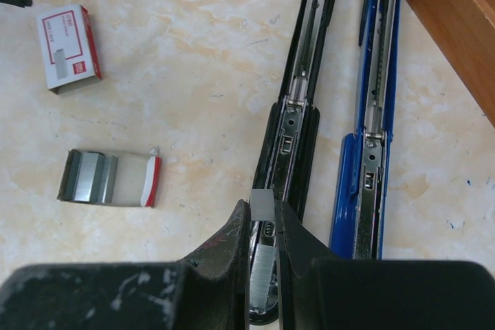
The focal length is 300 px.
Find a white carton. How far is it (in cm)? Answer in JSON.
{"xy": [66, 36], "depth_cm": 23.9}
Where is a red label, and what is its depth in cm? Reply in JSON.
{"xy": [78, 65], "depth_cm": 23.5}
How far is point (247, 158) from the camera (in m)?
0.224
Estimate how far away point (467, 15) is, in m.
0.196
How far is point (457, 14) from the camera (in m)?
0.203
